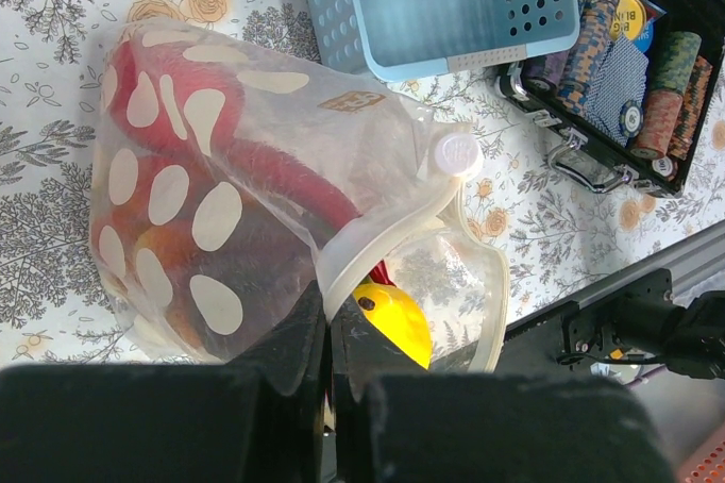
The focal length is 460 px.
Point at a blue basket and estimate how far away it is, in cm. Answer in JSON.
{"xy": [406, 25], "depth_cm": 39.9}
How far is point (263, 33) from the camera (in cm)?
34.8
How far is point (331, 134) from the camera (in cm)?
14.7
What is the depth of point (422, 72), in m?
0.312
